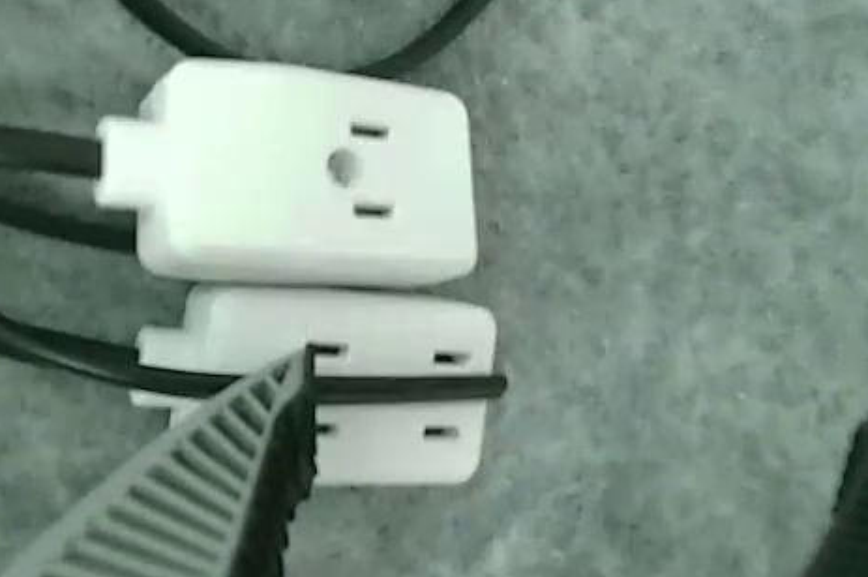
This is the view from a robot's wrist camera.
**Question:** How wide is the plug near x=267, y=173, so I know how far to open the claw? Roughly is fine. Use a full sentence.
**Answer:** Side to side, the width of the plug near x=267, y=173 is about 3 cm.

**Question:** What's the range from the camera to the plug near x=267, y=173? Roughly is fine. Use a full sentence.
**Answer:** The plug near x=267, y=173 lies at roughly 11 cm from the camera.

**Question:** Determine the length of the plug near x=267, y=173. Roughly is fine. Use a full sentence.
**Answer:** The length of the plug near x=267, y=173 is about 5 cm.

